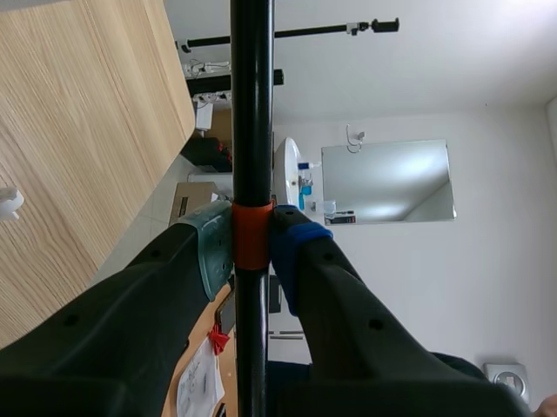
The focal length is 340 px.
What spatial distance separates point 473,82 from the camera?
2.045m

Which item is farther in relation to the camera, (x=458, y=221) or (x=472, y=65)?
(x=458, y=221)

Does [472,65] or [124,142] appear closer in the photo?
[124,142]

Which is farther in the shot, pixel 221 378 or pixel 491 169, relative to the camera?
pixel 491 169

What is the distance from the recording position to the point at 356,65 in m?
1.929

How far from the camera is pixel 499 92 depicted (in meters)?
2.143

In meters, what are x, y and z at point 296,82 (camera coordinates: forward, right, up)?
(2.114, 0.077, 0.776)

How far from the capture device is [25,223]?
0.299m

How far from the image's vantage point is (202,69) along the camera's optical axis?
67.96 inches

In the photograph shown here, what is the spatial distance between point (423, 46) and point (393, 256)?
1.320 meters

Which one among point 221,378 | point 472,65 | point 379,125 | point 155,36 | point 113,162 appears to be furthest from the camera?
point 379,125

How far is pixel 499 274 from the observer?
219.6cm

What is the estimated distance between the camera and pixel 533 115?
2.302m

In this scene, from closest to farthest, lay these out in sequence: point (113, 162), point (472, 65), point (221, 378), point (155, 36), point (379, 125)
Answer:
1. point (113, 162)
2. point (155, 36)
3. point (221, 378)
4. point (472, 65)
5. point (379, 125)

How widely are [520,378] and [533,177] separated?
4.208 ft

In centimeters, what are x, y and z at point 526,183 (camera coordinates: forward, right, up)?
(225.1, 162.0, 15.4)

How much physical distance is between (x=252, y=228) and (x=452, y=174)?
8.338 ft

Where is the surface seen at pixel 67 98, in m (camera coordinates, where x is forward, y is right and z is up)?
(0.349, -0.225, 0.112)

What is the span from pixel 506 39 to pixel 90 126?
6.526 ft

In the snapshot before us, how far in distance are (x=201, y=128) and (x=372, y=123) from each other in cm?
124.7

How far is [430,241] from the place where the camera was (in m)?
2.315

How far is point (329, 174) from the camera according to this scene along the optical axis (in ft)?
8.301

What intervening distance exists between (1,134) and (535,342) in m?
2.723
